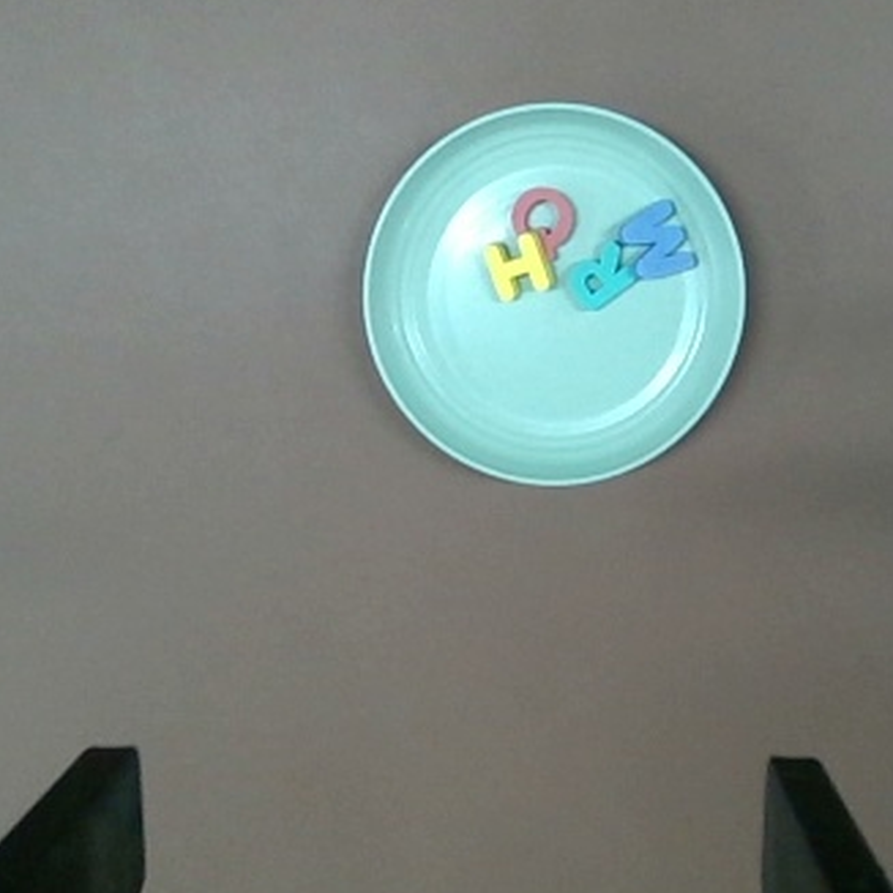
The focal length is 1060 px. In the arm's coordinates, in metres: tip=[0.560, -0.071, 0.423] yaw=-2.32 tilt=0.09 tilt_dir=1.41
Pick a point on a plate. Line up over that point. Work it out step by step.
Plate: at (563, 378)
Spot straight below the gripper: (560, 417)
Error right in the picture ~ 0.002 m
Error up in the picture ~ 0.021 m
Picture right, in the arm's axes = (cos(yaw), sin(yaw)) = (cos(-2.32), sin(-2.32)) = (-0.681, -0.732)
Picture up, in the arm's axes = (-sin(yaw), cos(yaw)) = (0.732, -0.681)
Move = error right * picture right + error up * picture up = 0.002 * (-0.681, -0.732) + 0.021 * (0.732, -0.681) = (0.014, -0.016) m
Goal = tip + move = (0.560, -0.071) + (0.014, -0.016) = (0.574, -0.087) m
Distance to move = sqrt(0.014**2 + (-0.016)**2) = 0.021 m
Lined up before the move (within 0.02 m)? 0.021 >= 0.02, so no
